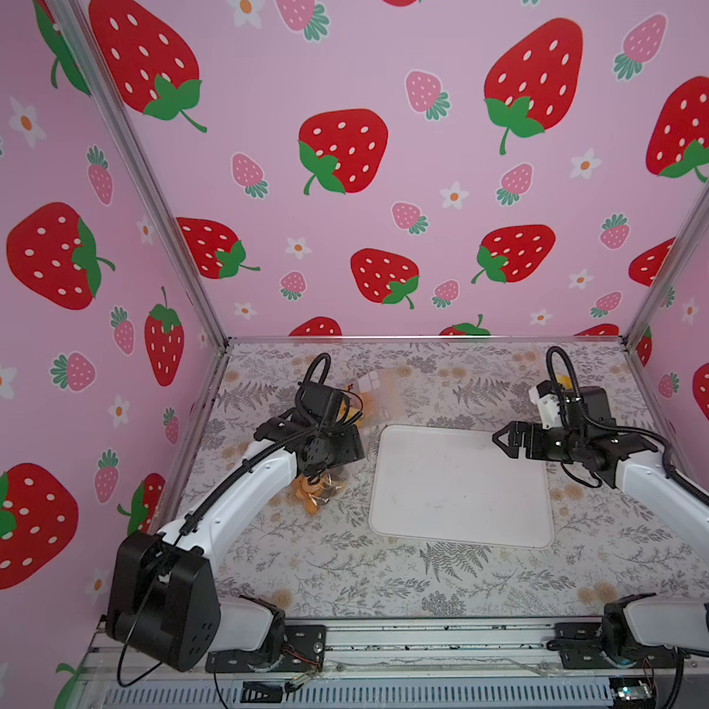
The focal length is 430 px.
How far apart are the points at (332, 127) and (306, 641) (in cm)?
96.0
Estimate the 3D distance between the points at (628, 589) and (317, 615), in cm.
58.8
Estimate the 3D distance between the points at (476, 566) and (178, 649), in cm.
57.3
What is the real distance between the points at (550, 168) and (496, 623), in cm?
90.7
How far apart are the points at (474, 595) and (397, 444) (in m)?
0.35
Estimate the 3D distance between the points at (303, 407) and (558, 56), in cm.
75.4
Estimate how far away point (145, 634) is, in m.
0.42
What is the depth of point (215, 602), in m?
0.45
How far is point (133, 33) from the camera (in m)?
0.73
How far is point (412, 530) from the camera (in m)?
0.90
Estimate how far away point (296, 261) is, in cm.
108.3
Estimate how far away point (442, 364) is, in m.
1.19
